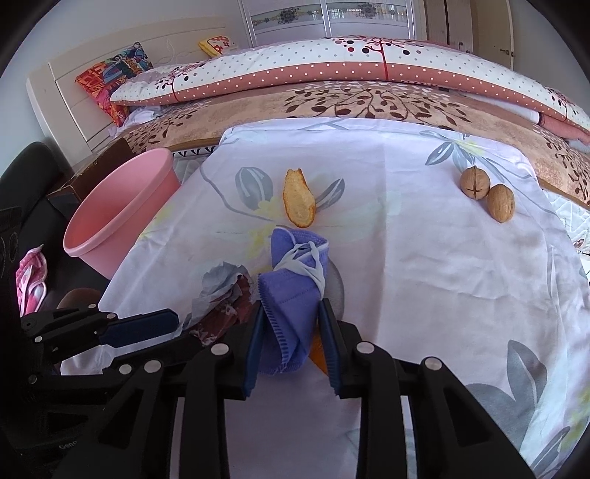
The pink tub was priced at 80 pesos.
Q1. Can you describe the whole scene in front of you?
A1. My black gripper is reaching over a white floral cloth and has a folded purple item with white straps between its jaws. On the cloth are a dried slice of something orange-brown, two walnuts and a crumpled wrapper, with a pink tub off to the left. Behind it all is a bed with patterned bedding and colourful cushions.

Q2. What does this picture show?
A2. It shows a black gripper around a folded purple item on a floral cloth, with walnuts and other small items nearby and a bed behind.

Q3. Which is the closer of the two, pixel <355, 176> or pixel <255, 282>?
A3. pixel <255, 282>

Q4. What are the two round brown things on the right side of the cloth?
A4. They are walnuts in their shells.

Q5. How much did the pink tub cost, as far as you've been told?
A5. 80 pesos.

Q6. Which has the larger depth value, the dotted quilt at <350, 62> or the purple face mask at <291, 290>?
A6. the dotted quilt

